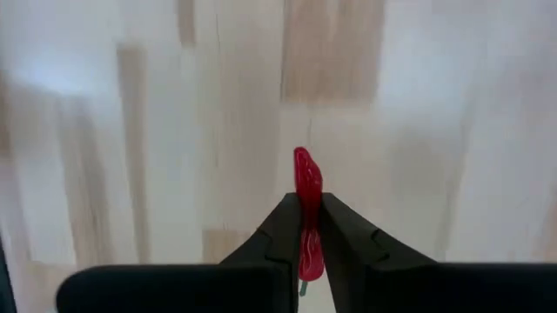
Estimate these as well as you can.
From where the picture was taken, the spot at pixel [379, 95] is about 13.0 cm away.
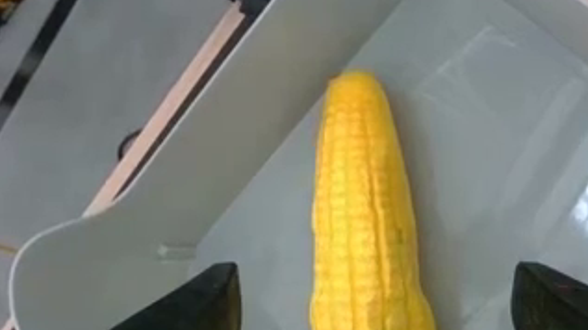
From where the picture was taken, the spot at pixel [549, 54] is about 20.5 cm away.
